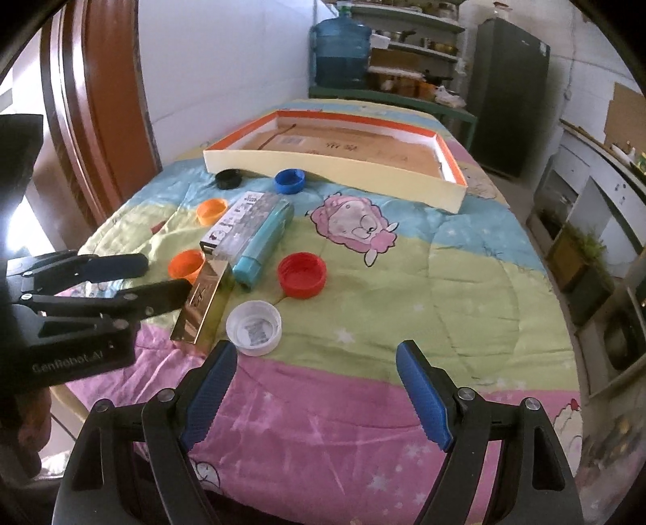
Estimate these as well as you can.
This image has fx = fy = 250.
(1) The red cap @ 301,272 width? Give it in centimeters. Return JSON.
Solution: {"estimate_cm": 3.1}
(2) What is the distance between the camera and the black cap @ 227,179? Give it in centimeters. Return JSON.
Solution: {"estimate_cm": 24.6}
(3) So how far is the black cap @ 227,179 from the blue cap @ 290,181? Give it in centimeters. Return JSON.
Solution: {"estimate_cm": 7.0}
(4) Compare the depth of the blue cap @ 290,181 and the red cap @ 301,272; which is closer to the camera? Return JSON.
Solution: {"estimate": "red cap"}
